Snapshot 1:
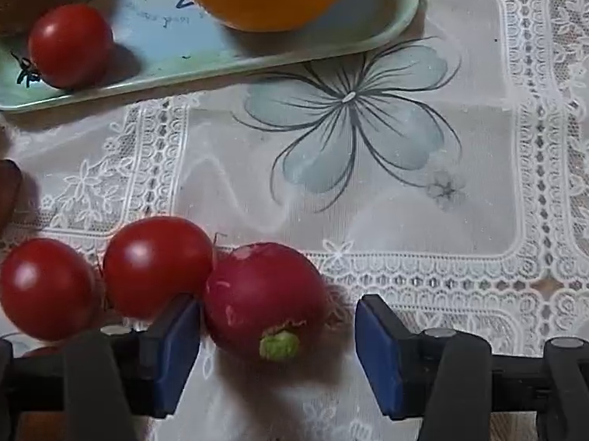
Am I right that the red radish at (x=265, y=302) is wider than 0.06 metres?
no
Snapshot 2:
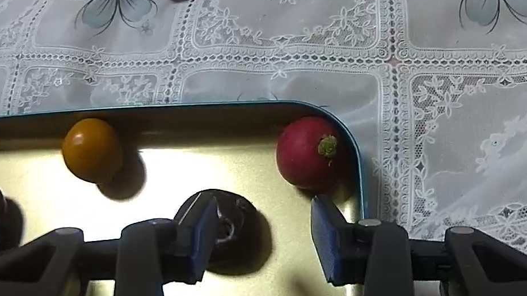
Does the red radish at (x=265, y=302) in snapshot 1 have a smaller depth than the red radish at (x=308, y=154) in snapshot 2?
yes
